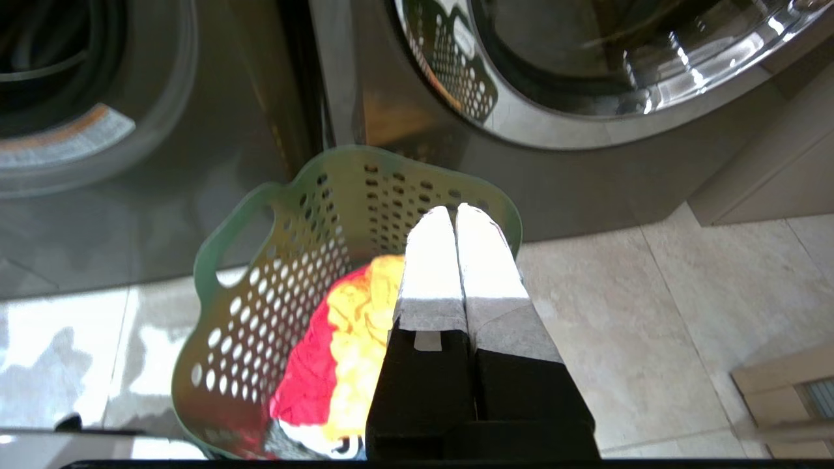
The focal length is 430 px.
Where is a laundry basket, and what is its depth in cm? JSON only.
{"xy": [360, 194], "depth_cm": 62.9}
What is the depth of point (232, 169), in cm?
58.2
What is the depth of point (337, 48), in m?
0.443
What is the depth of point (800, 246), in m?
0.911
